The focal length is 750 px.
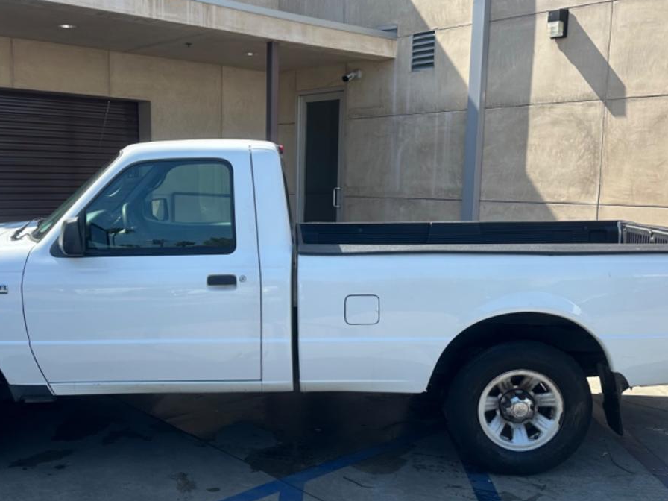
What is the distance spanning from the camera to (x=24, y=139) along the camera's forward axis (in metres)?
10.8

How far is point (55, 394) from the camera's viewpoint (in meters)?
4.60

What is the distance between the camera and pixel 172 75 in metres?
12.2

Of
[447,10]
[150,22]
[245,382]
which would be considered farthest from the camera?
[447,10]

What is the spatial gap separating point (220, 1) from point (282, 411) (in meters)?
5.80

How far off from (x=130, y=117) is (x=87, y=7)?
3.71 meters

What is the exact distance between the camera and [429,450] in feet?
17.3

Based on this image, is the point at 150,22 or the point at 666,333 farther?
the point at 150,22

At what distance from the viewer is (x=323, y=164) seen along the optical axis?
13.4 m

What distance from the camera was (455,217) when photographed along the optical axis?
11350 mm

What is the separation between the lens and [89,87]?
11225 mm

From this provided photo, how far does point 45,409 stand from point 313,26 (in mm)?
6826

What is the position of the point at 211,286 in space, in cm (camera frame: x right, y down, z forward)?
(-74, 22, 449)

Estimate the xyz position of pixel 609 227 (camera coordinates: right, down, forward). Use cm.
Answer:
(229, -18, 651)

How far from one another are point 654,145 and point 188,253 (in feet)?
22.5

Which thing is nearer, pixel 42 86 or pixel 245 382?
pixel 245 382

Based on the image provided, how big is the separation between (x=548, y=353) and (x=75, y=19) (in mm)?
7159

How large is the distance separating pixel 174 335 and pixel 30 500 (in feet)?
4.18

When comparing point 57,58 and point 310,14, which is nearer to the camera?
point 57,58

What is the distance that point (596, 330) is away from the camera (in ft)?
15.4

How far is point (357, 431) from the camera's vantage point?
5.64 meters

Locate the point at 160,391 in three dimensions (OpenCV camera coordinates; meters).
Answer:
(-1.10, 0.90, 4.68)

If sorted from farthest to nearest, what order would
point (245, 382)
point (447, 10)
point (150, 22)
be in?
1. point (447, 10)
2. point (150, 22)
3. point (245, 382)
